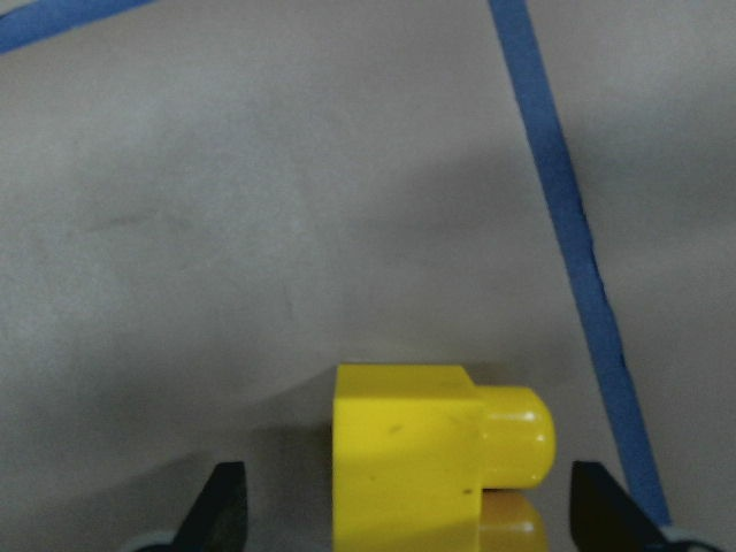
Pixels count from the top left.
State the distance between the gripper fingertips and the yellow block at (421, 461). 1.2 in
